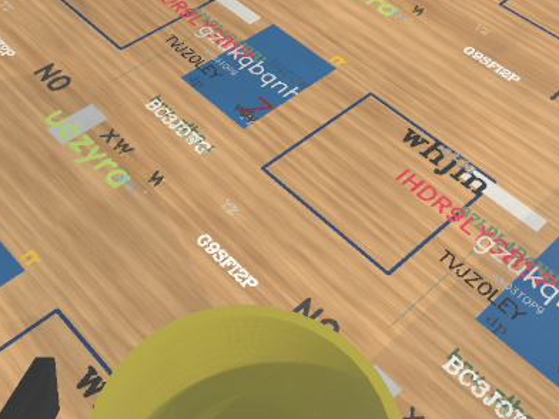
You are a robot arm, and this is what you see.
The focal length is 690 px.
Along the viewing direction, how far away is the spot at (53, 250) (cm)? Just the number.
26.8

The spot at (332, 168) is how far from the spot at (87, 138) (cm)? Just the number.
10.9

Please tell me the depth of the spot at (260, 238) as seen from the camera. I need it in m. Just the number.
0.277

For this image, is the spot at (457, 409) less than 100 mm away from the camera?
No

